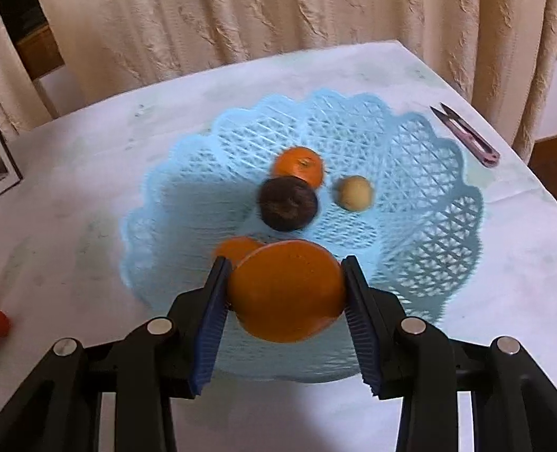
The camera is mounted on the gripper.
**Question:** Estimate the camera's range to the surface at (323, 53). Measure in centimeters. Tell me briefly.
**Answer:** About 40.0 centimeters from the camera.

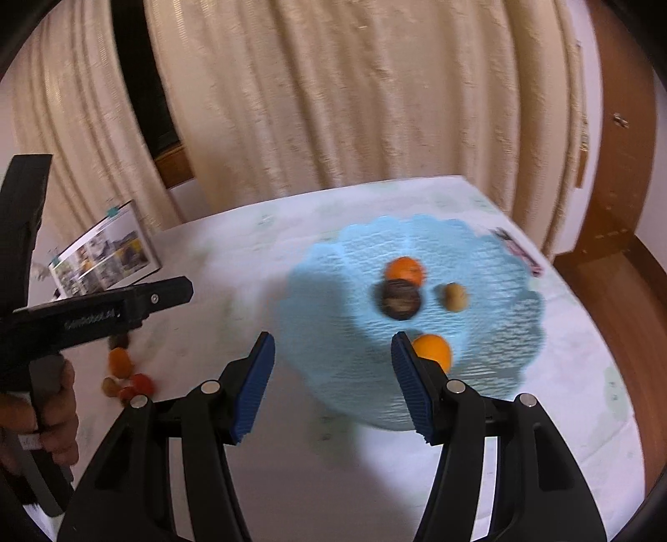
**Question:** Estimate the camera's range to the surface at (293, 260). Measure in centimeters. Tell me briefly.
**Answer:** About 33.3 centimeters from the camera.

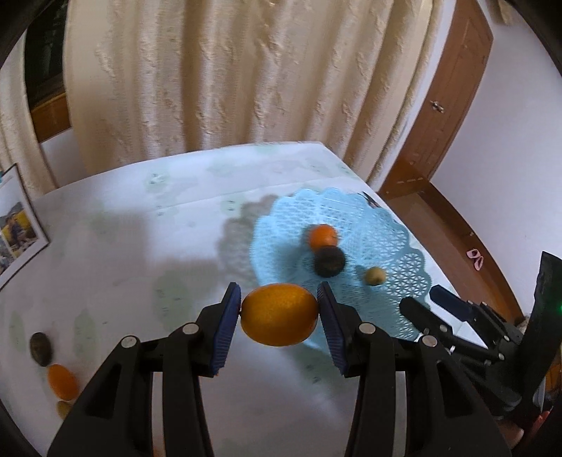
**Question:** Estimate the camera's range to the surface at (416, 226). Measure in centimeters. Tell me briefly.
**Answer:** About 160.5 centimeters from the camera.

